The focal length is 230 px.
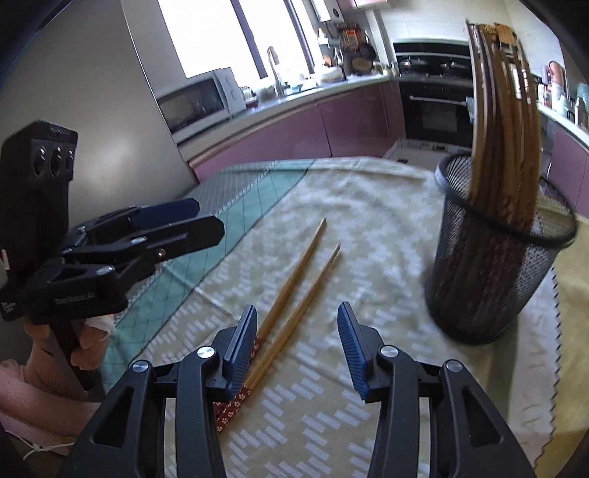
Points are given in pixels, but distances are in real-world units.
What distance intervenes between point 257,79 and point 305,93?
0.77 meters

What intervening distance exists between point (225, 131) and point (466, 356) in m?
0.77

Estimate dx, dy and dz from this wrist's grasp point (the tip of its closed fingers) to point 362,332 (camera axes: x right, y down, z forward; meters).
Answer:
(0.028, -0.003, -0.039)

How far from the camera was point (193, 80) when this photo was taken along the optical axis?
2.019 ft

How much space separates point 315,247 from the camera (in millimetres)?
219

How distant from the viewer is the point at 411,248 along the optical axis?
0.598 ft

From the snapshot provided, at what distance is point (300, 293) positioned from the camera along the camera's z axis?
7.28 inches

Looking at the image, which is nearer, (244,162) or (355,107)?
(244,162)

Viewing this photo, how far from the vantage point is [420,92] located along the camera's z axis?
146.1 cm

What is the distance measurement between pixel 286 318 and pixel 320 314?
0.03 metres

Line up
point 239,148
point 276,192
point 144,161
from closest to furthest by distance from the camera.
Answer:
point 276,192 < point 144,161 < point 239,148

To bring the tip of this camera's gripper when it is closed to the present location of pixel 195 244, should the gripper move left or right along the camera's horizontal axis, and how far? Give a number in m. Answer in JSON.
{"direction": "left", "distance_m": 0.056}

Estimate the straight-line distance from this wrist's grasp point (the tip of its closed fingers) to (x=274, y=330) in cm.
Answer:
4.6

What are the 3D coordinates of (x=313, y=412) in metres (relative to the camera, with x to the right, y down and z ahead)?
(0.011, 0.097, 0.114)

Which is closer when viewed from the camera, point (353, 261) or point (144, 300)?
point (353, 261)

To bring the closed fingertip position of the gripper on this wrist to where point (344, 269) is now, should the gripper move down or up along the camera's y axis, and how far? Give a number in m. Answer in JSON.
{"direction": "up", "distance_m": 0.024}

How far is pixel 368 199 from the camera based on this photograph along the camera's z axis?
9.77 inches

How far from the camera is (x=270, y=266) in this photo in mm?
218

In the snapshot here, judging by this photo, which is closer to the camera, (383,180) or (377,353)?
(377,353)

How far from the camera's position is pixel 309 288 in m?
0.19

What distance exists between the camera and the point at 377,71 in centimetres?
173.9

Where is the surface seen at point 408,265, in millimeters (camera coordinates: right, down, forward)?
(93, 9, 170)

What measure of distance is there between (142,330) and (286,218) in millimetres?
215

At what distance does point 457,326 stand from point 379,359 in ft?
0.28

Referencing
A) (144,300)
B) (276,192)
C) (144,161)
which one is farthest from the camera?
(144,161)

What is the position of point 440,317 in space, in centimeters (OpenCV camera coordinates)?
(9.7, 4.2, 12.5)
